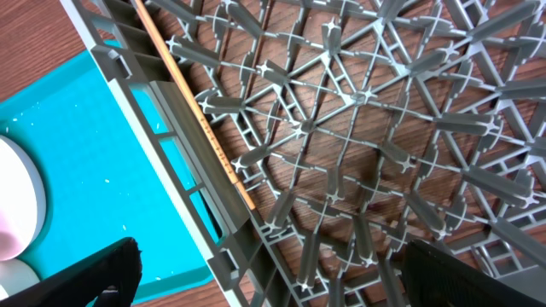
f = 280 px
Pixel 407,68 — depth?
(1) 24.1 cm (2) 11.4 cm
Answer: (1) 24.1 cm
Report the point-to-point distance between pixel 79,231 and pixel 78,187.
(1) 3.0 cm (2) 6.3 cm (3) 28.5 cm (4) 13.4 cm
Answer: (2) 6.3 cm
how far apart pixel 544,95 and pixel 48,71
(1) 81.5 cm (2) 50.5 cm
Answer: (2) 50.5 cm
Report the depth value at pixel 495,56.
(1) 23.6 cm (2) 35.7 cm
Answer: (1) 23.6 cm
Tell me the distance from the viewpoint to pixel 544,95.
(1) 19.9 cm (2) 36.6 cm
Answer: (1) 19.9 cm
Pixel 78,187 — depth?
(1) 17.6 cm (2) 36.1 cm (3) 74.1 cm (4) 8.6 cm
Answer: (2) 36.1 cm
